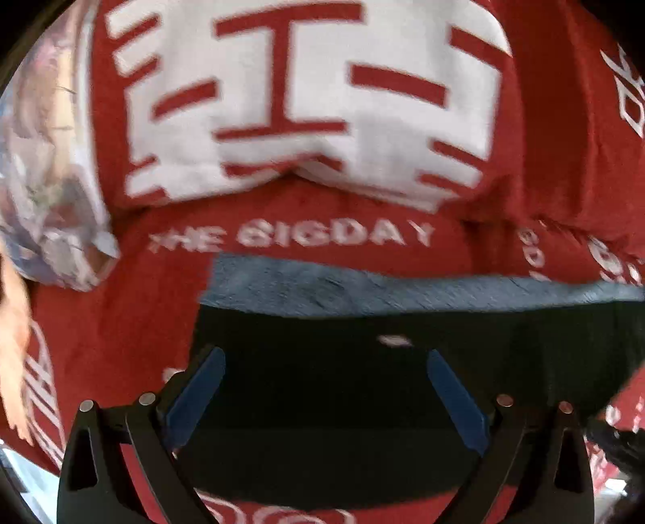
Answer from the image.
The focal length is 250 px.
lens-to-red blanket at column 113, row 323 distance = 0.183 meters
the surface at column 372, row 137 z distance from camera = 0.176 meters
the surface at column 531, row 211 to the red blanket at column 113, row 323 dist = 0.520 meters
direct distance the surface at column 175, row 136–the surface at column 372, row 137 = 0.178 meters
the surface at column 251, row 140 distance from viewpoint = 0.183 meters
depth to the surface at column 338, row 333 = 0.170 meters
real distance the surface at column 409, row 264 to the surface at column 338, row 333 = 0.111 meters
